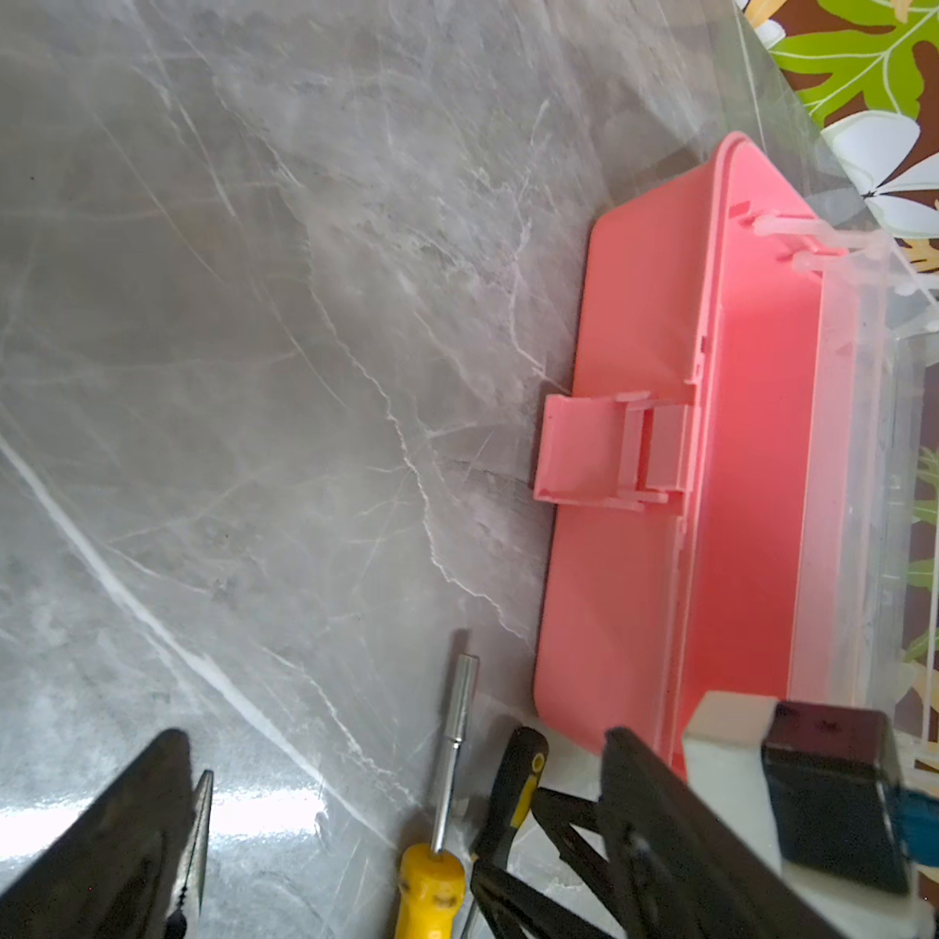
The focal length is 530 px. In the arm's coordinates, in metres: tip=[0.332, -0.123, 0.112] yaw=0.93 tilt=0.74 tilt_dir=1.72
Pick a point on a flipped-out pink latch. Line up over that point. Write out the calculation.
Flipped-out pink latch: pixel (613, 447)
Going straight down, the gripper lands at: (226, 632)
Error right in the picture ≈ 0.156 m
Error up in the picture ≈ 0.062 m
Picture right, in the arm's axes = (cos(yaw), sin(yaw)) = (cos(0.93), sin(0.93)) = (0.598, 0.802)
Picture up, in the arm's axes = (-sin(yaw), cos(yaw)) = (-0.802, 0.598)
Move = error right × picture right + error up × picture up = 0.156 × (0.598, 0.802) + 0.062 × (-0.802, 0.598) = (0.044, 0.162) m
New position = tip + move = (0.332, -0.123) + (0.044, 0.162) = (0.376, 0.039) m
Length of the move = √(0.044² + 0.162²) = 0.168 m
Already lined up (within 0.02 m)? 0.168 ≥ 0.02, so no
